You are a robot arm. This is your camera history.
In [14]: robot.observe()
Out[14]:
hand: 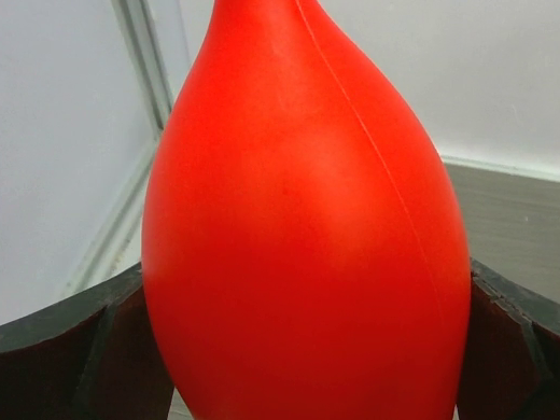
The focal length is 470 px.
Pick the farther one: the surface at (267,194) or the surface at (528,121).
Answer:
The surface at (528,121).
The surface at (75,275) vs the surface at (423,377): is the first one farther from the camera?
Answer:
Yes.
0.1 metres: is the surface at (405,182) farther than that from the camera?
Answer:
No.
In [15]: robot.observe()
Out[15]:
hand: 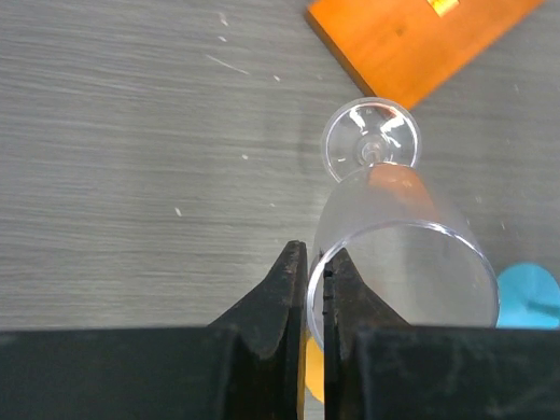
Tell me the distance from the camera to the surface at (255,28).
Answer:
About 0.397 metres.
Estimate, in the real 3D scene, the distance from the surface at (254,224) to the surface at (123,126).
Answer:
About 0.131 metres.
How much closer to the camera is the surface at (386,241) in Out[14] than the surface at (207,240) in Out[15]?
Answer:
0.315 metres.
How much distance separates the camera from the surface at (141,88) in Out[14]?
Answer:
About 0.621 metres.
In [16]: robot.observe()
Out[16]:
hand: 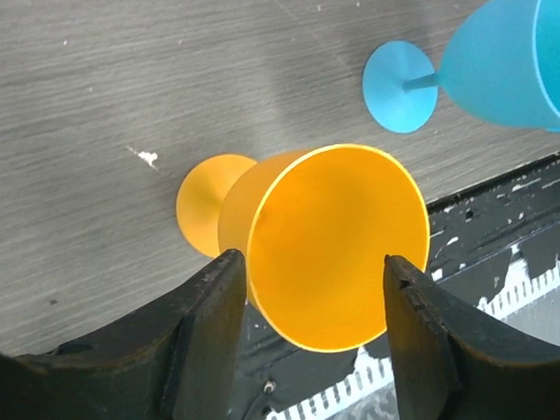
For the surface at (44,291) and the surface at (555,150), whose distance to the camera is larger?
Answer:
The surface at (555,150).
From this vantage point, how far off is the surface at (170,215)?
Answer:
About 0.321 metres.
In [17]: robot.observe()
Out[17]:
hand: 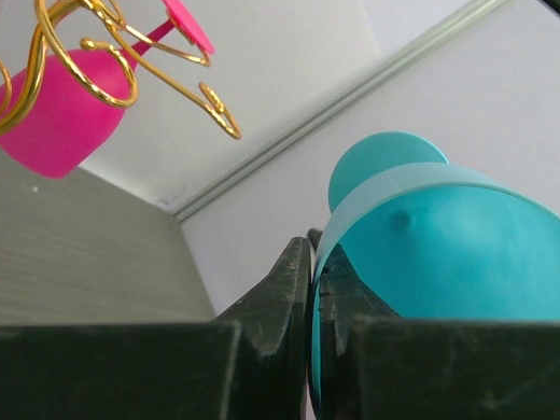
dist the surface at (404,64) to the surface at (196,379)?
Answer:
About 1.036 metres.
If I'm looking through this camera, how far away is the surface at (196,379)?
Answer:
About 0.033 metres.
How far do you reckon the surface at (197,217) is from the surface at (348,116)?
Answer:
About 0.409 metres.
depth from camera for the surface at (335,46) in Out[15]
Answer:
About 0.385 metres.
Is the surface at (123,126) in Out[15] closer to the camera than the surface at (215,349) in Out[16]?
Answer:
No.
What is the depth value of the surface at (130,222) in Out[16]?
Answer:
About 0.312 metres.
